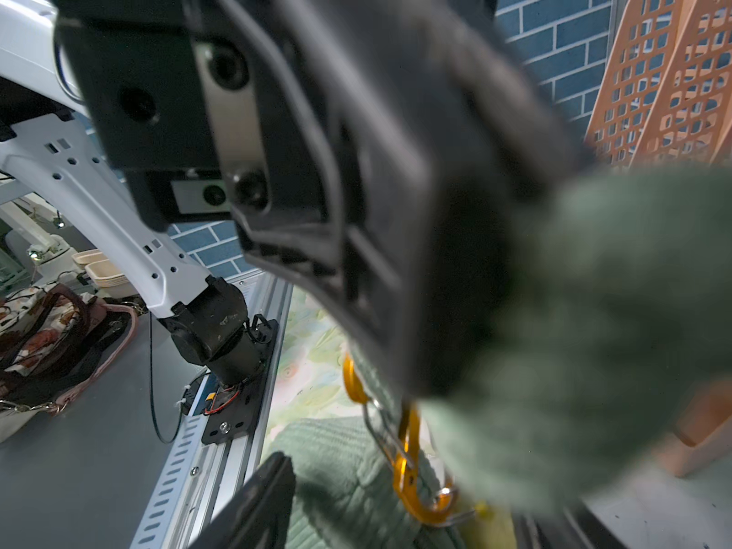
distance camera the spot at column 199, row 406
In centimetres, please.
around 46.2 centimetres
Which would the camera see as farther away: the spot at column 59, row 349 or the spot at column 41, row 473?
the spot at column 59, row 349
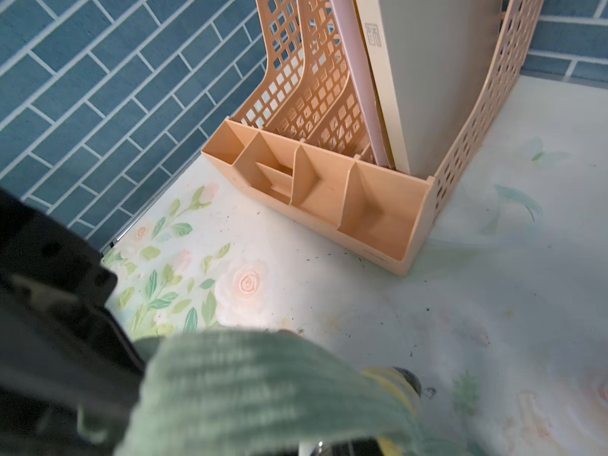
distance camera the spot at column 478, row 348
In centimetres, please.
around 24.4 centimetres
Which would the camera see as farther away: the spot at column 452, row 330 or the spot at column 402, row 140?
the spot at column 452, row 330
